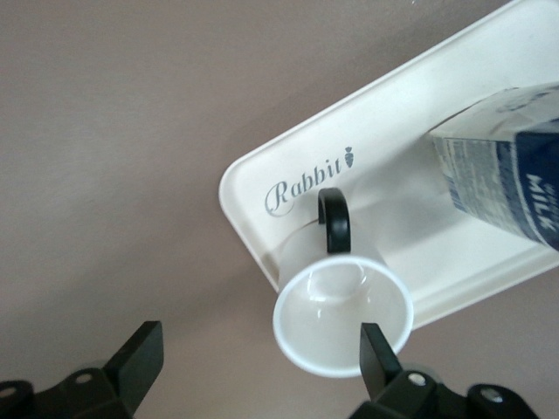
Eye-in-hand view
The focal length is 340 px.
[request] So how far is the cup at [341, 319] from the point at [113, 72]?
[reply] 27.2 cm
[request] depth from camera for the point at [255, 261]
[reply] 31.0 cm
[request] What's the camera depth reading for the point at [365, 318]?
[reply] 27.8 cm
